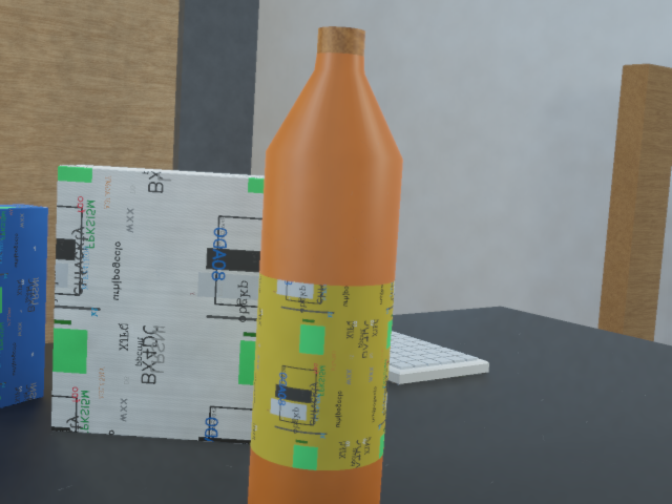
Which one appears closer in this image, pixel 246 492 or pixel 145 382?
pixel 246 492

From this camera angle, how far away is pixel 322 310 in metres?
0.528

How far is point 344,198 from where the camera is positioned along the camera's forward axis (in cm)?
52.1

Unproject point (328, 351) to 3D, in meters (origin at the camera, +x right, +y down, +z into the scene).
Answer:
(-0.005, 0.060, 0.531)

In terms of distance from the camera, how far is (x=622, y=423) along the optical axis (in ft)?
2.684

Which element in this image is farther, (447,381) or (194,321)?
(447,381)

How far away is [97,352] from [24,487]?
0.134m

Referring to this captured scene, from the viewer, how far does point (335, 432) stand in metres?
0.537

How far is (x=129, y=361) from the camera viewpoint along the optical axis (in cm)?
69.3

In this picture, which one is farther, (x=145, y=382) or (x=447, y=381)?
(x=447, y=381)

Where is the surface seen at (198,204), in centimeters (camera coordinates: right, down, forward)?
(-10.6, -3.7, 67.7)

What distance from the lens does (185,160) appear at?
2.668m

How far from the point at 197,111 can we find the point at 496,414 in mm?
2020

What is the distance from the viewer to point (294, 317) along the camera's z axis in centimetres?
53.2

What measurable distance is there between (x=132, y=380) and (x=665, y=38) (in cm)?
247.7

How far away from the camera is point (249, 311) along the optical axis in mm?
685

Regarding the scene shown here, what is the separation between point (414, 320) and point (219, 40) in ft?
5.466
